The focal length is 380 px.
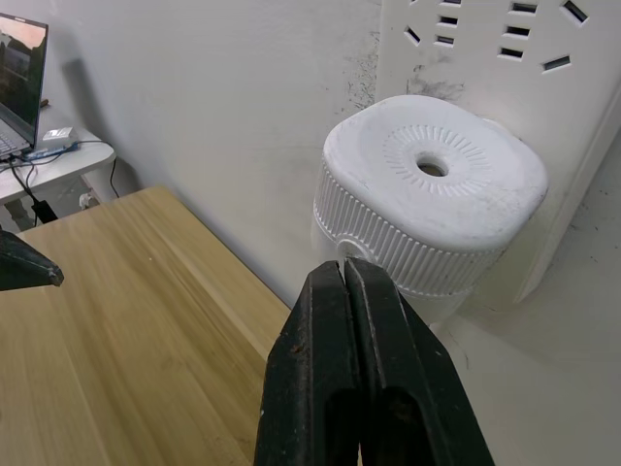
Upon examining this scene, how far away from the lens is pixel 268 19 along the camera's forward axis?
0.26m

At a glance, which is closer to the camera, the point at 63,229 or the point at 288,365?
the point at 288,365

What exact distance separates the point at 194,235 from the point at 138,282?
94mm

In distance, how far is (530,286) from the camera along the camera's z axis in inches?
6.13

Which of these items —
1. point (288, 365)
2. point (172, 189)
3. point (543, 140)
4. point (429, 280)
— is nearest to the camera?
point (288, 365)

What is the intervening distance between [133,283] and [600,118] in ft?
1.41

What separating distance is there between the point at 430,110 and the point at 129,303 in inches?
14.85

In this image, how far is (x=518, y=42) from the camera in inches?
4.71

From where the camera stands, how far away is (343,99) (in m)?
0.23

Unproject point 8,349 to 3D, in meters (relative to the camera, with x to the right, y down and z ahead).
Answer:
(-0.286, 0.111, 0.350)

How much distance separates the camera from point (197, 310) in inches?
15.19

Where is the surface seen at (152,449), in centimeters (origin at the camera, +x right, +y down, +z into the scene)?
(-11.8, 16.2, 27.6)

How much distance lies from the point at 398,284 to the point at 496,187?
0.122ft

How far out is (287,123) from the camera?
0.29 metres

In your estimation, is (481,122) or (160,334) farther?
(160,334)

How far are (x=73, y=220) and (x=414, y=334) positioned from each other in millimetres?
570

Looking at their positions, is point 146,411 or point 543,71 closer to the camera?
point 543,71

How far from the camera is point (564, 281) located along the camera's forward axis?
164 mm

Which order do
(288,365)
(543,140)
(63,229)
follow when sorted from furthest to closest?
1. (63,229)
2. (543,140)
3. (288,365)

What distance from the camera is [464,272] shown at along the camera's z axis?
95 millimetres

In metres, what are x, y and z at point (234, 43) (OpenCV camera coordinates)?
(-0.064, -0.155, 0.309)

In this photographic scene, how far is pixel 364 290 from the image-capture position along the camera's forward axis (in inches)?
3.05

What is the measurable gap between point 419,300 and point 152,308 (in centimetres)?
35.3
